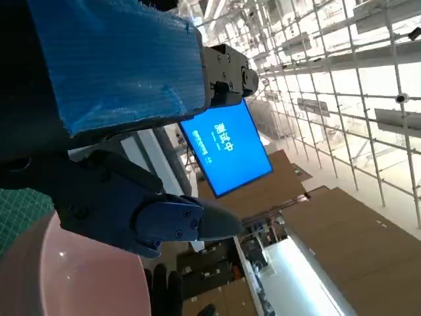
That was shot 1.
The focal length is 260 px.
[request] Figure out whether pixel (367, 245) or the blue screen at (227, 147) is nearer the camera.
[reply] blue screen at (227, 147)
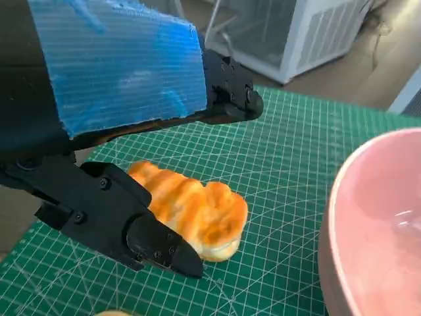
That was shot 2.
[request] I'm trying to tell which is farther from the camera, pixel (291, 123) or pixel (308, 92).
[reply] pixel (308, 92)
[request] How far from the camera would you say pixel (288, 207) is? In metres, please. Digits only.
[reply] 0.24
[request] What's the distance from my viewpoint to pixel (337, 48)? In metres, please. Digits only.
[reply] 1.57
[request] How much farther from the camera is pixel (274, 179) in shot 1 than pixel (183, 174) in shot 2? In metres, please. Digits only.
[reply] 3.75
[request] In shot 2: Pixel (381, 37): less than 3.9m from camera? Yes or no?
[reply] Yes.
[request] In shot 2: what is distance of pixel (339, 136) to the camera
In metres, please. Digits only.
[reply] 0.30
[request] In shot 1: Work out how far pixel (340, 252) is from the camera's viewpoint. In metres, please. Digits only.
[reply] 2.35
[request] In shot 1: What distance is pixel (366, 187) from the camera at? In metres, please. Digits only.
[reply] 3.65
